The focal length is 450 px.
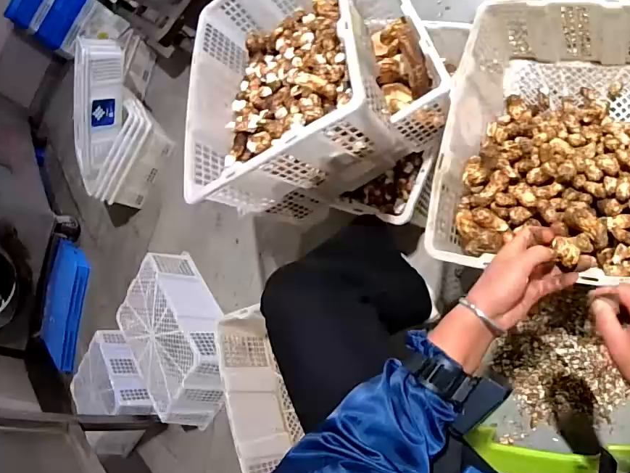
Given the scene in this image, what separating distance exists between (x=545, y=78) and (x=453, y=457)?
27.89 inches

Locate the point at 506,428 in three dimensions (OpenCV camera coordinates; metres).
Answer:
(0.364, 0.412, 0.803)

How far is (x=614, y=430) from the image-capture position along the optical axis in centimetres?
67.6

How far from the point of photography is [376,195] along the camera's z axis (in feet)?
3.08

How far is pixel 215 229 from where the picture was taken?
4.847 ft

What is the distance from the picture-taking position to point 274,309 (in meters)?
0.56

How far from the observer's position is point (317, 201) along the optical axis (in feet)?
3.18

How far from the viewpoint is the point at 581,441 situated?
707 mm

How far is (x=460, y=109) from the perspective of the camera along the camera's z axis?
685mm

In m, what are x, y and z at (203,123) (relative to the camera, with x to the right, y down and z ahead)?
(-0.224, -0.203, 0.819)

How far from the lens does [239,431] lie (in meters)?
1.01

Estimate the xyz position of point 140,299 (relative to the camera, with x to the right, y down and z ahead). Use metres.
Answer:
(-0.599, 0.213, 1.396)

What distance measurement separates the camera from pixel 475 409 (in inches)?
16.08

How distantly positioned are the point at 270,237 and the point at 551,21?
0.94 meters
